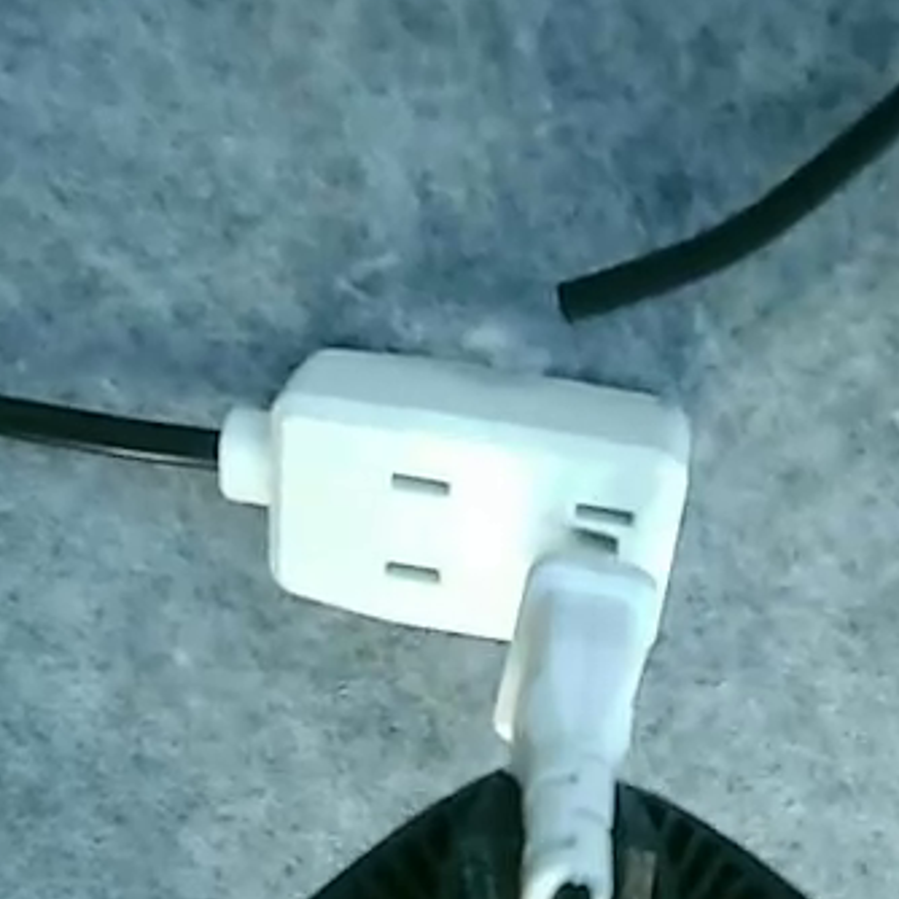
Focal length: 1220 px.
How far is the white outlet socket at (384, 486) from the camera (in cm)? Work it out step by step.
Actual span ≈ 5.7 cm
Edges: (222, 462), (680, 532)
Apparent span = √((680 - 222)² + (532 - 462)²) = 463 px
Depth = focal length × actual span / apparent span = 1220 × 5.7 / 463 = 15.0 cm
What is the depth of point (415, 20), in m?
0.136
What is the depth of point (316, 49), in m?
0.138
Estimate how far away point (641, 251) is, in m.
0.147
